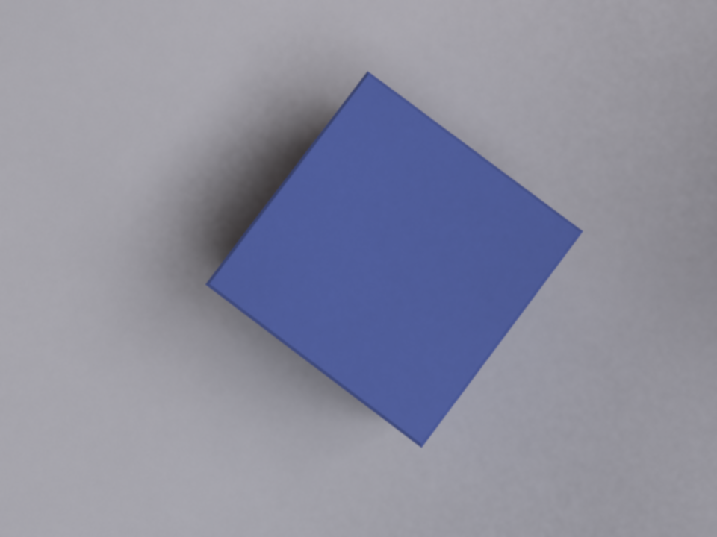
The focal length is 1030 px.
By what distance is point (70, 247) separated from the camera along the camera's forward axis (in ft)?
0.90

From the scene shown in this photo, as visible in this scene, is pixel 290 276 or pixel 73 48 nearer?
pixel 290 276

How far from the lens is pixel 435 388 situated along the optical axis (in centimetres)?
21.5

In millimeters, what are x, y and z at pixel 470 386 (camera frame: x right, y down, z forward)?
(30, 31, 272)

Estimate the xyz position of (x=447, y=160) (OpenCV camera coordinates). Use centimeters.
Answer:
(1.9, -2.3, 21.7)

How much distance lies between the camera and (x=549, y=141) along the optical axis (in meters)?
0.27

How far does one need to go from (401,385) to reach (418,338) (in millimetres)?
11

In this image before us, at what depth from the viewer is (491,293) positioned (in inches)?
8.49

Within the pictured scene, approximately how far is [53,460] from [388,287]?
0.370 ft

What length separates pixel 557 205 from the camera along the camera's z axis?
274 mm

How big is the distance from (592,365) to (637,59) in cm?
8.3

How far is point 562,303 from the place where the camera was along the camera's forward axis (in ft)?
0.89

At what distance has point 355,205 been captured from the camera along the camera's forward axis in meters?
0.22

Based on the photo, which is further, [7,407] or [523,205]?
[7,407]

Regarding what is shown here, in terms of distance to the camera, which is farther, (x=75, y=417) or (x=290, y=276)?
(x=75, y=417)

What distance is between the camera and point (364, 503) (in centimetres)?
27.0

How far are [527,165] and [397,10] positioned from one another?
0.05 m
